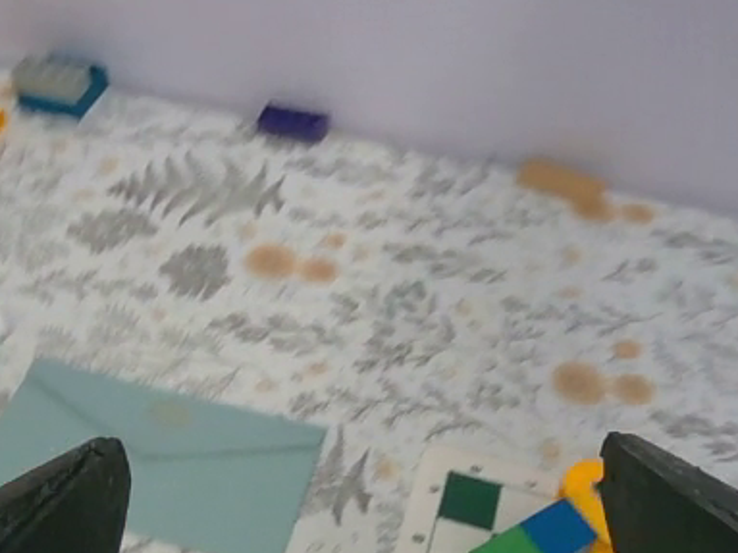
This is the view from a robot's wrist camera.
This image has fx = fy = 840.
Camera-to-point <76, 355> range? Report lengths in centimeters. Tell me briefly. -> 60.9 cm, roughly.
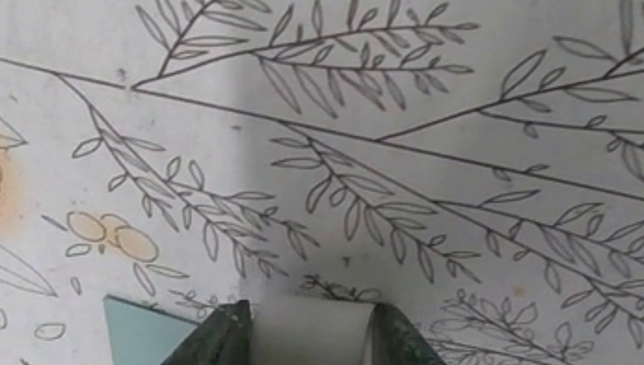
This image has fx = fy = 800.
Camera-to-point <402, 310> range? Report lengths in centimeters. Tell me briefly. -> 14.6 cm, roughly.
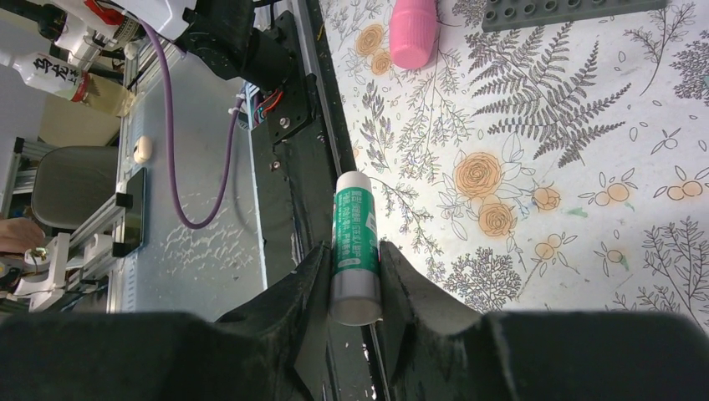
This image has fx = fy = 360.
Camera-to-point <496, 67> range? Report lengths in centimeters. Tell me briefly. -> 31.3 cm, roughly.
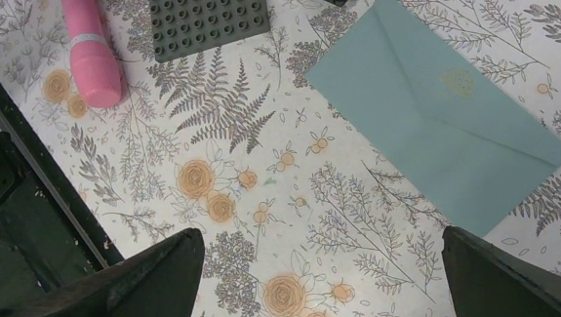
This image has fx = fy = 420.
Camera-to-point <361, 271> range? Report lengths in centimeters. Tell me briefly. -> 36.3 cm, roughly.
